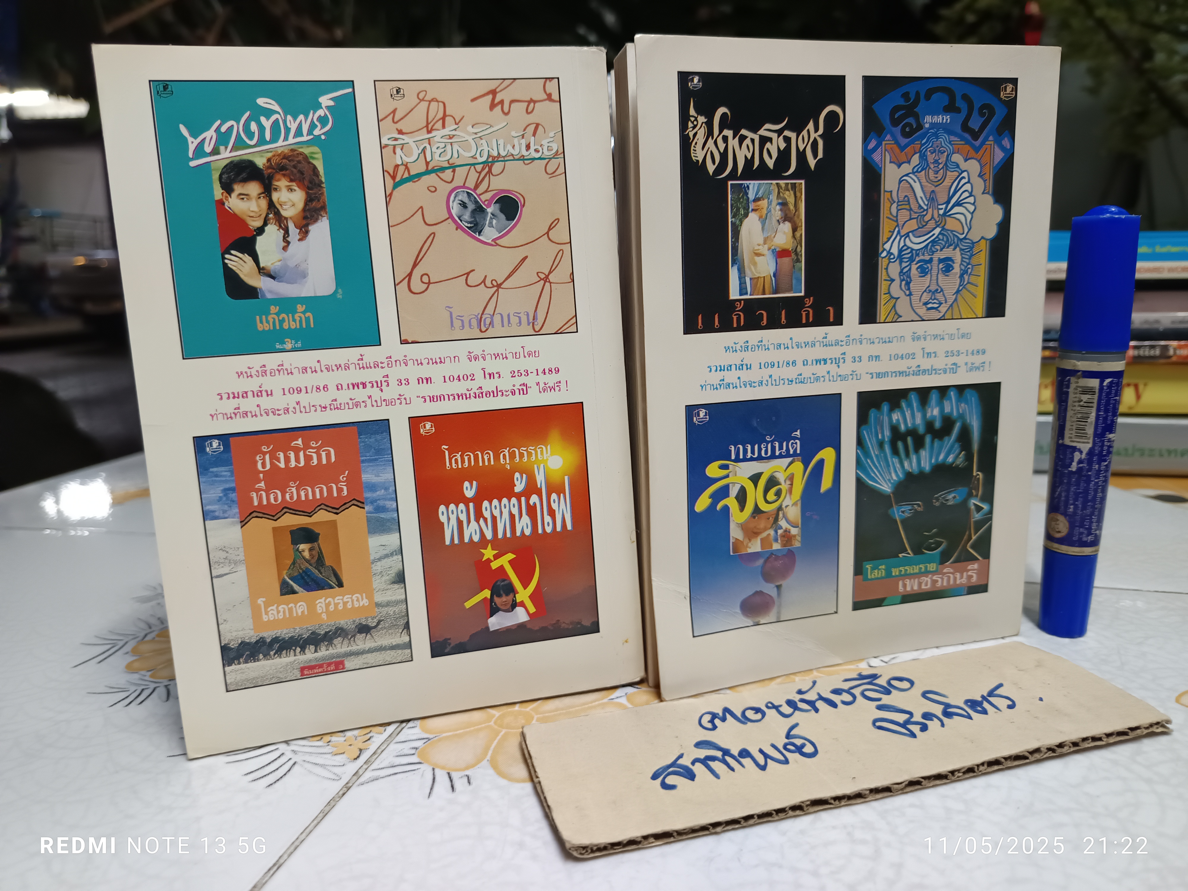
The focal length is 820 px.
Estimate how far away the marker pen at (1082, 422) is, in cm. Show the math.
Opposite edges: (1107, 205), (1063, 637)
Actual span across the line of sight: about 14.0 cm
Span in the image = sqrt((1107 - 1063)^2 + (637 - 205)^2) = 434 px
Depth = focal length * actual span / span in the image = 820 * 14.0 / 434 = 26.5 cm
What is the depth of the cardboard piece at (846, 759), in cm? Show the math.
Opposite edges: (546, 813), (1153, 706)
Actual span across the line of sight: about 16.9 cm
Span in the image = sqrt((1153 - 546)^2 + (813 - 706)^2) = 616 px
Depth = focal length * actual span / span in the image = 820 * 16.9 / 616 = 22.5 cm
